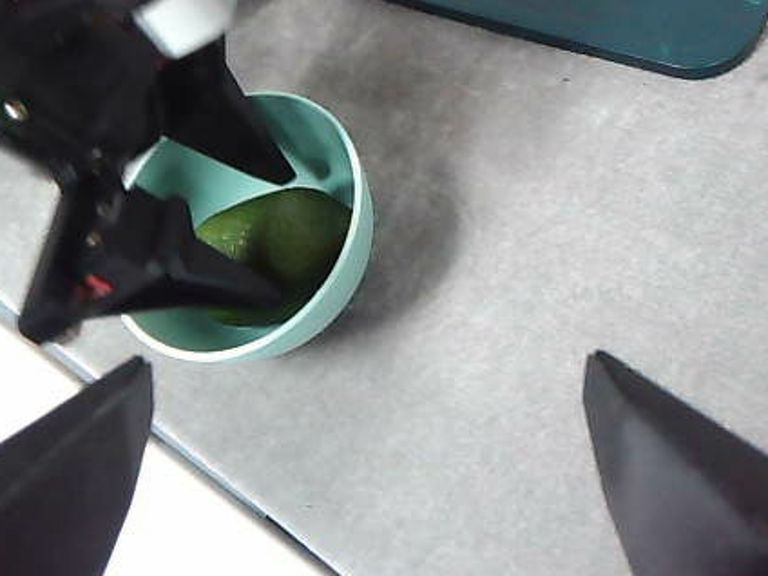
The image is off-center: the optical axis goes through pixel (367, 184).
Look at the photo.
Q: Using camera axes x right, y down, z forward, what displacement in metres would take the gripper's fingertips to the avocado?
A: -0.034, -0.011, 0.208
